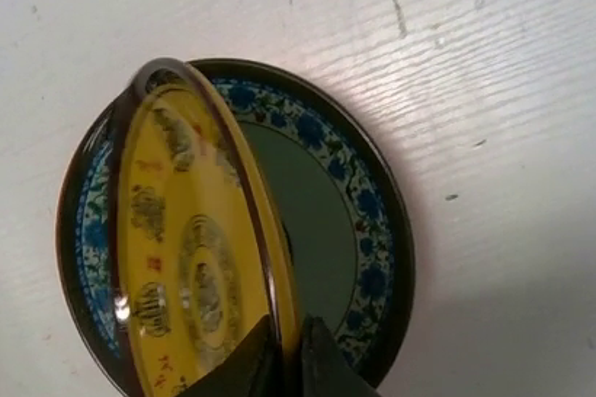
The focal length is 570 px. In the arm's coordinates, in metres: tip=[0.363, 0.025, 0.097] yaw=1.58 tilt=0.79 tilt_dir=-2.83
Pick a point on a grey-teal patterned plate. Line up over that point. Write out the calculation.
Grey-teal patterned plate: pixel (332, 182)
Going straight down, the gripper lands at: (293, 330)
Gap right in the picture ≈ -0.008 m, ignoring height (the point only appears right of the landing spot because of the viewpoint)
Gap up in the picture ≈ 0.038 m
Picture right, in the arm's axes = (cos(yaw), sin(yaw)) = (cos(1.58), sin(1.58)) = (-0.009, 1.000)
Picture up, in the arm's axes = (-sin(yaw), cos(yaw)) = (-1.000, -0.009)
Move = gap right × picture right + gap up × picture up = -0.008 × (-0.009, 1.000) + 0.038 × (-1.000, -0.009) = (-0.038, -0.008) m
New position = tip + move = (0.363, 0.025) + (-0.038, -0.008) = (0.325, 0.017) m
Length of the move = √((-0.038)² + (-0.008)²) = 0.039 m
Lined up before the move (within 0.02 m)? 0.039 ≥ 0.02, so no
